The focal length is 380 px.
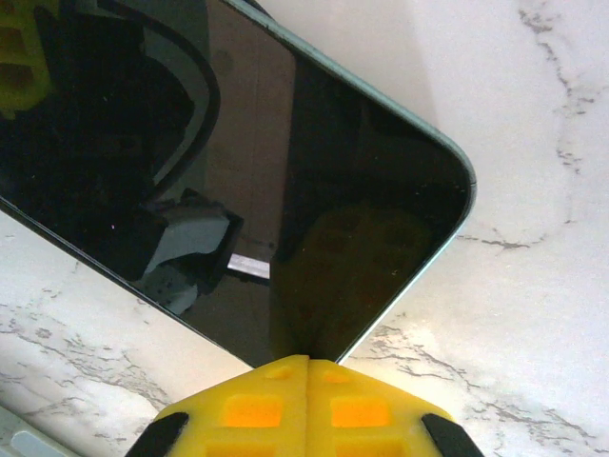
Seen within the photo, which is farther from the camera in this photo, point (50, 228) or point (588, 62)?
point (50, 228)

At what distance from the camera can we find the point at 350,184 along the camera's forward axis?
0.080 meters

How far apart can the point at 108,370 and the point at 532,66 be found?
5.63 inches

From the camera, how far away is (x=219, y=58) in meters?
0.075

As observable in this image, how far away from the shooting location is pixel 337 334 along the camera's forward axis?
0.095 metres

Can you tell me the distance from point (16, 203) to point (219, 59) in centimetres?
6.4

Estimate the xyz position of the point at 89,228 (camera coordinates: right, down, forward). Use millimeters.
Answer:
(-53, -1, 93)

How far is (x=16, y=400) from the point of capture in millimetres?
134

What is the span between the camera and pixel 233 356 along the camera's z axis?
0.366ft

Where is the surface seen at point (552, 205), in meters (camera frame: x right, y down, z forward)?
(0.055, -0.006, 0.083)

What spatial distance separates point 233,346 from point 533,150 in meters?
0.086

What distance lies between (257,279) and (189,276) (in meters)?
0.017

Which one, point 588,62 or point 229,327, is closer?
point 588,62

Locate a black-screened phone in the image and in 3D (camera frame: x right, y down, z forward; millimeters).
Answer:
(238, 161), at (-14, -15, 82)

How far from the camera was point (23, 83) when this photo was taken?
0.082 m

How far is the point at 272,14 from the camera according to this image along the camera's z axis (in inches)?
3.07

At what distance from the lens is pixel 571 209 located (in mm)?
82
